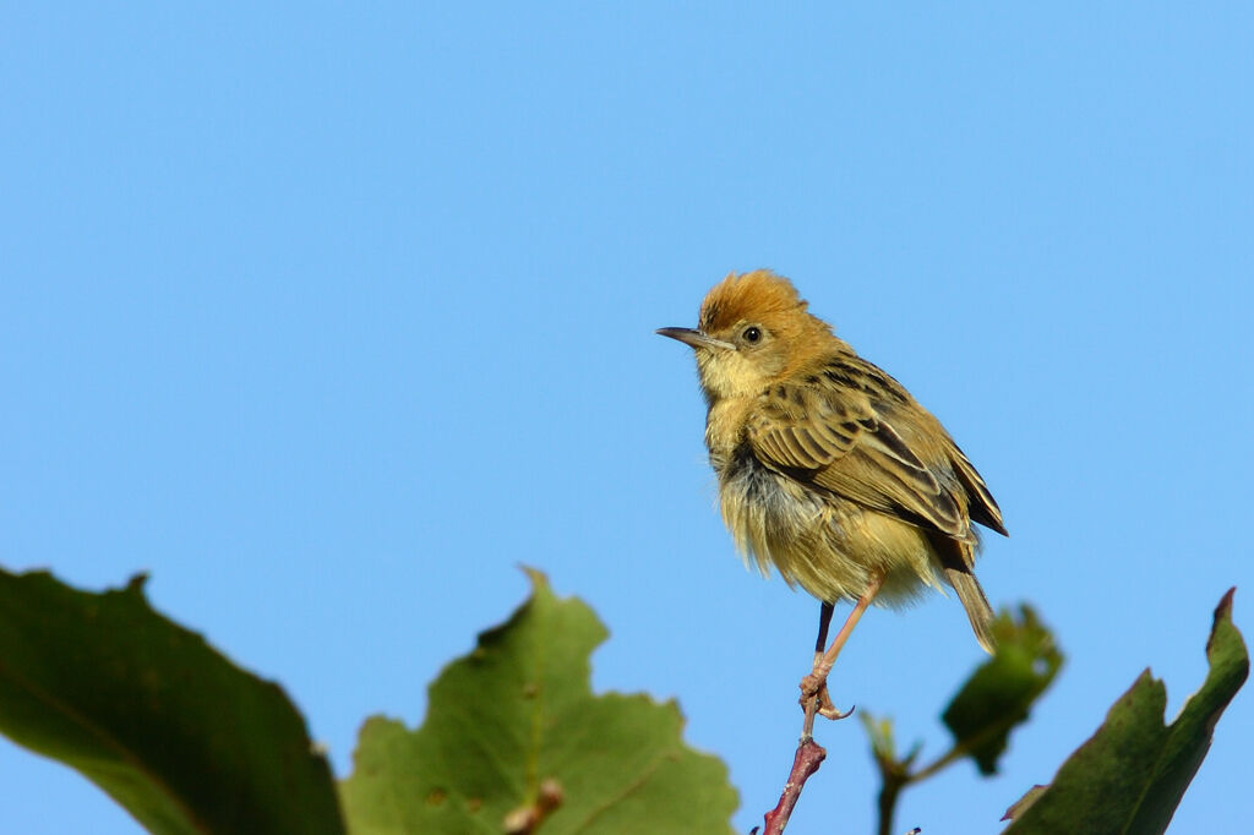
farther from camera: the bird at [830, 462] than the spot at pixel [503, 711]? Answer in JSON.
Answer: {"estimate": true}
Find the depth of the spot at pixel [519, 673]. [inches] Round it. Answer in JSON.
Answer: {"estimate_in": 8}
i need the depth for the spot at pixel [71, 647]
[inches] Round it. Answer in JSON.
Answer: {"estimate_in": 8}
Need depth of the spot at pixel [882, 529] from the camera. [inches] Round it. Answer in JSON.
Answer: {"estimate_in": 17}
How far is the bird at [830, 462] away from the spot at pixel [519, 673], in inches? Round it. Answer in JSON.
Answer: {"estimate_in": 9}
Distance from the spot at pixel [71, 647] to the spot at pixel [882, 529], in inches? Round it. Answer in JSON.
Answer: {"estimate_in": 10}
